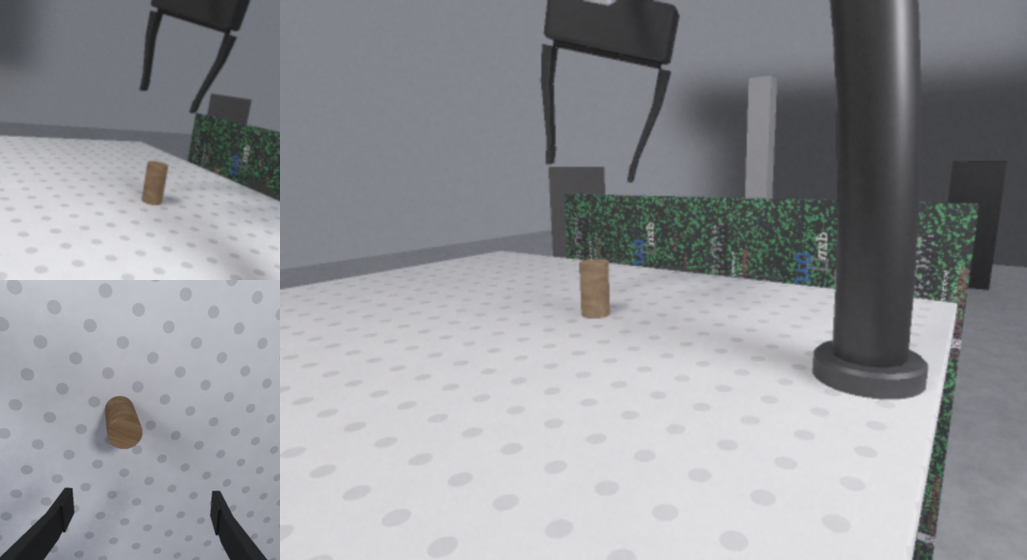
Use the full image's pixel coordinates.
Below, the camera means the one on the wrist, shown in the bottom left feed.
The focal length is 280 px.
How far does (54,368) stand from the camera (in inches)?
12.08

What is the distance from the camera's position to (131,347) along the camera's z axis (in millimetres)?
310

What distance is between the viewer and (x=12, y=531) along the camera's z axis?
1.268ft

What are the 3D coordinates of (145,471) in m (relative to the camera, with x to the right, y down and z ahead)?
(0.009, 0.071, 0.381)

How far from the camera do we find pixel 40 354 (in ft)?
0.98

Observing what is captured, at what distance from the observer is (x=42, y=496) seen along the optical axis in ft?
1.22

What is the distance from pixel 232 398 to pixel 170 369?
0.10m

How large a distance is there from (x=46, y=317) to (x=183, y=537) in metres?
0.37

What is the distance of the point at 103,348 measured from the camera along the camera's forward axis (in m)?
0.31

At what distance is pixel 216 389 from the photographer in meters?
0.35

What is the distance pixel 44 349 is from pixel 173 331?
142 mm

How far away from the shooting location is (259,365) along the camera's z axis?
34.2 centimetres

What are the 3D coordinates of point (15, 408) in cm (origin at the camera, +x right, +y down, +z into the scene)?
(-14.0, -1.3, 31.9)
